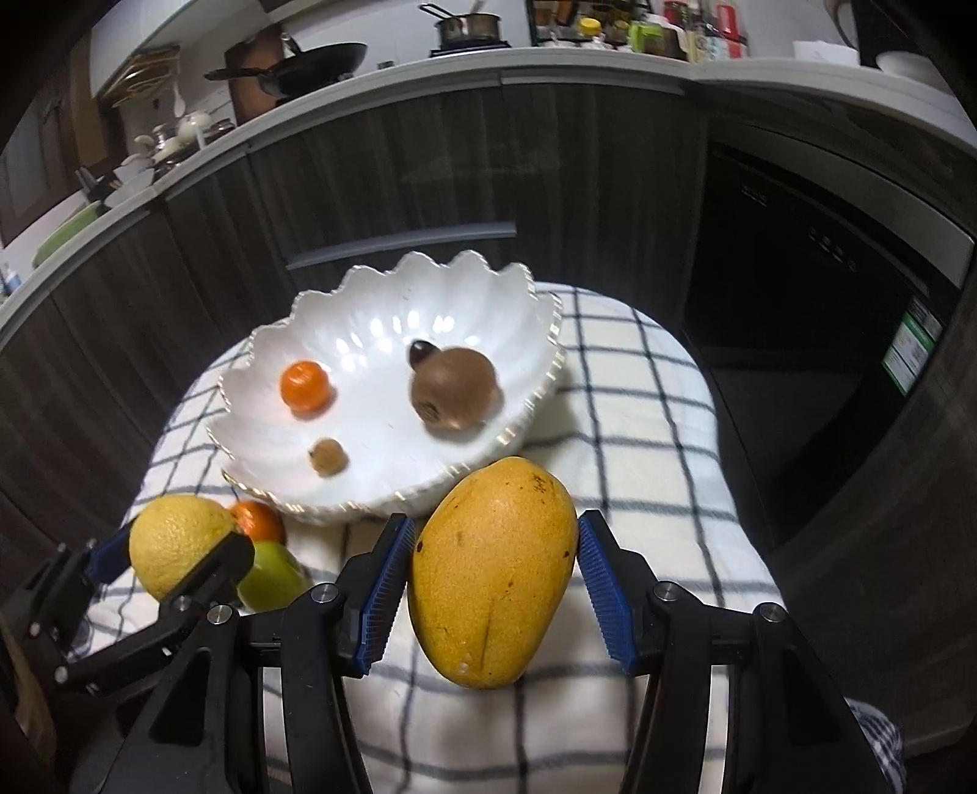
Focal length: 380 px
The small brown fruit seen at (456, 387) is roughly 6.0 centimetres across.
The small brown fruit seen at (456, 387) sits 24.8 centimetres from the camera.
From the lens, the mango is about 9.8 centimetres away.
